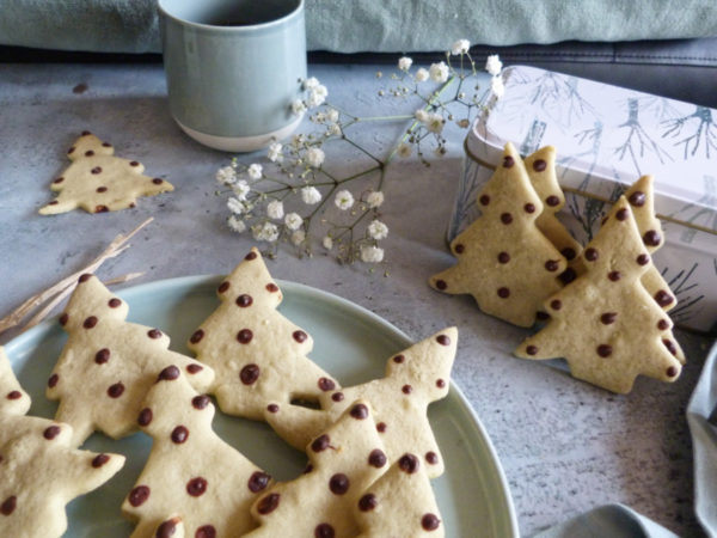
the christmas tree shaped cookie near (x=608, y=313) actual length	84 mm
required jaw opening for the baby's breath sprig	109 mm
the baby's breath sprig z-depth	527 mm
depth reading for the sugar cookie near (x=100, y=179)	519 mm
